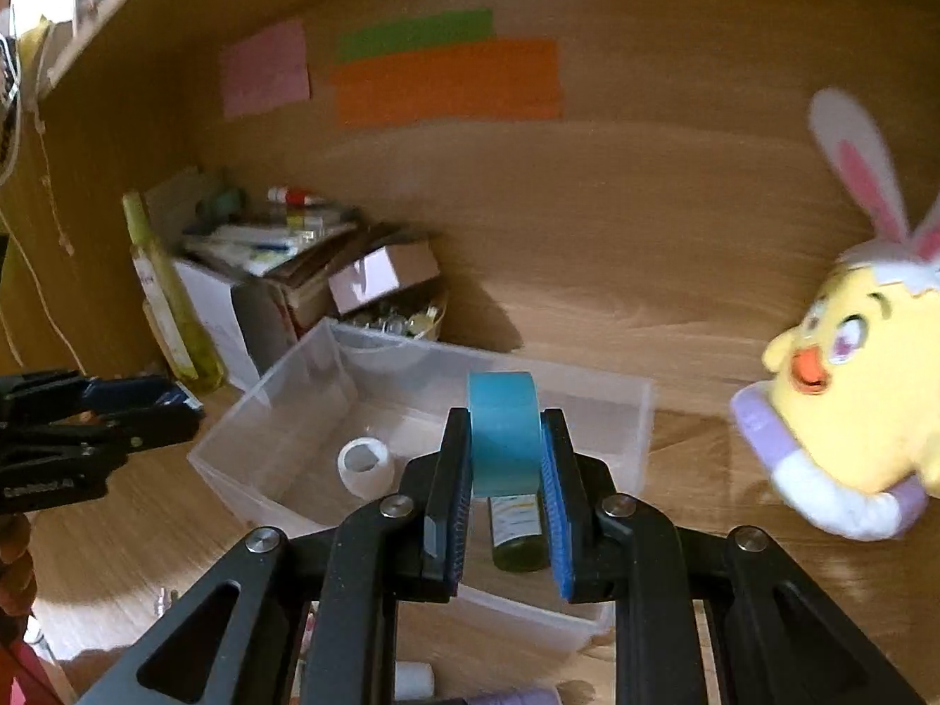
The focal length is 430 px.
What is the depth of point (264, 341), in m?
0.340
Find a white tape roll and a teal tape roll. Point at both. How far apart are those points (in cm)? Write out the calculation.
White tape roll: at (366, 466), depth ≈ 28.1 cm
Teal tape roll: at (506, 441), depth ≈ 11.1 cm
Offset in the image plane ≈ 12.0 cm
Depth offset = 28.1 - 11.1 = 17.0 cm
Straight-line distance = √(offset in the image plane² + depth offset²) = √(12.0² + 17.0²) = 20.8 cm
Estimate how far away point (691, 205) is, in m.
0.290
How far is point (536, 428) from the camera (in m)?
0.112
